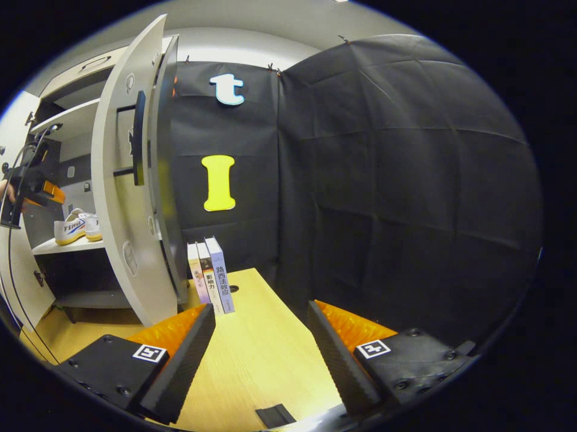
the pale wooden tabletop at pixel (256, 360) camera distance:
0.33 meters
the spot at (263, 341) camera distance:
0.40 meters
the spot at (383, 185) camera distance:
0.59 meters
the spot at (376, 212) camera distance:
0.62 meters
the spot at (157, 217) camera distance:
0.35 meters
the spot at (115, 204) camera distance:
0.15 meters
